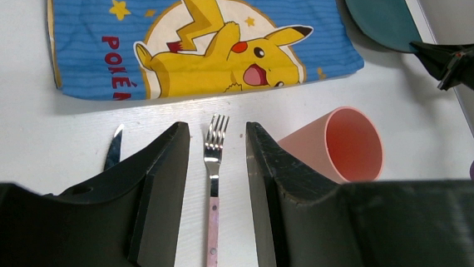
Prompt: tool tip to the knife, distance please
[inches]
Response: 9.4 in

